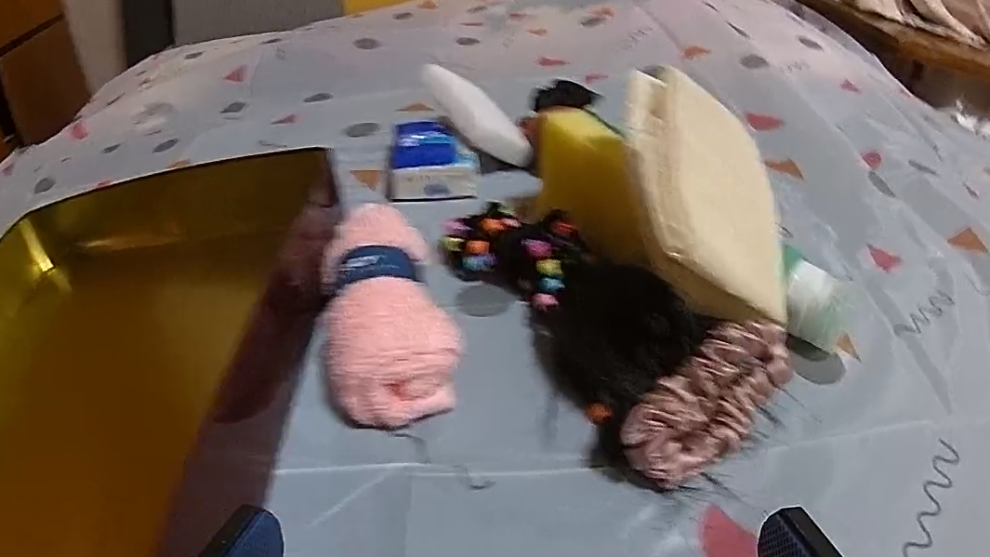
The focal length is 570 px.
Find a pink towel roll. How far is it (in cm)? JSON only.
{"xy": [387, 335], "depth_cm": 21.4}
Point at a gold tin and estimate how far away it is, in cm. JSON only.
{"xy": [59, 344], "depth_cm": 26.6}
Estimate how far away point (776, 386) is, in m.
0.22
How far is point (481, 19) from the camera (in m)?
0.75
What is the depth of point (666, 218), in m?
0.20
